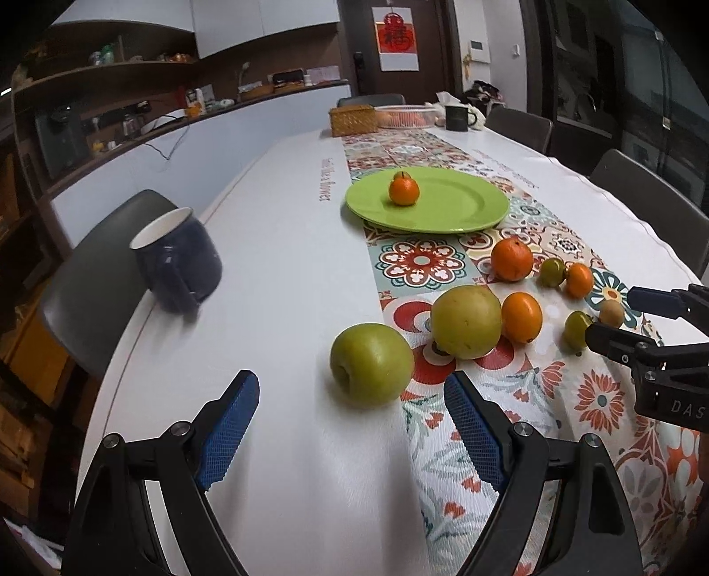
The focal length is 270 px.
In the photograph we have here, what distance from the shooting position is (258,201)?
0.45 metres

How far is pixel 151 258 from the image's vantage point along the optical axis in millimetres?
202

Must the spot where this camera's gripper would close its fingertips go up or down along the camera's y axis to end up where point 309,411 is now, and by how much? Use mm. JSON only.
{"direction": "down", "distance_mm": 37}

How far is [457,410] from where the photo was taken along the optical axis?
0.326 ft

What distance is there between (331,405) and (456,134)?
914mm

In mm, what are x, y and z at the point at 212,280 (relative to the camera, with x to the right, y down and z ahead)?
(-150, -22, 266)

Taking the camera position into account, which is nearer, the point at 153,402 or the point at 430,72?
the point at 153,402

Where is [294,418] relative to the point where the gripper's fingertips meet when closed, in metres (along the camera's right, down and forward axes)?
(-0.037, 0.041, 0.032)

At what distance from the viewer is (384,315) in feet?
0.71

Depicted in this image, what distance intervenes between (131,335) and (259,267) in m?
0.18

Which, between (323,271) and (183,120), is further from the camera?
(183,120)

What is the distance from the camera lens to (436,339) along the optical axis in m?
0.17

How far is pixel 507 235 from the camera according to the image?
0.911 feet

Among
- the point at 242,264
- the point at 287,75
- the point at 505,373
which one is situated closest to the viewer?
the point at 505,373

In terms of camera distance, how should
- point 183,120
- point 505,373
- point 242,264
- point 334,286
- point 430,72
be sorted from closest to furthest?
point 505,373 < point 334,286 < point 242,264 < point 183,120 < point 430,72

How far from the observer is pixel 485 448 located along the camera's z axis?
0.07m

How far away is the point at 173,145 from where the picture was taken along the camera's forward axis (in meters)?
0.93

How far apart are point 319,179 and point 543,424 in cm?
50.5

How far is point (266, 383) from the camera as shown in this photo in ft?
0.60

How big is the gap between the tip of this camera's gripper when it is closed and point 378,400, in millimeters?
26

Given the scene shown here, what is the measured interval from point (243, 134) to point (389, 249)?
1.98m

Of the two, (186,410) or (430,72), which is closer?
(186,410)

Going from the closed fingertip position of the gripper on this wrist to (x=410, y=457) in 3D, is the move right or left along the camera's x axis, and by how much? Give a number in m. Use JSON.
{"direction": "right", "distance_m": 0.034}

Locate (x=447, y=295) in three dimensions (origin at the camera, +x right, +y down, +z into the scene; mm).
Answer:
(61, -3, 165)

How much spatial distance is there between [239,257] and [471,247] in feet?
0.89

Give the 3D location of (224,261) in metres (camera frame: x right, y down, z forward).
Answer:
(-0.159, -0.050, 0.313)

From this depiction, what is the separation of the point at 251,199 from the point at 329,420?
437 millimetres
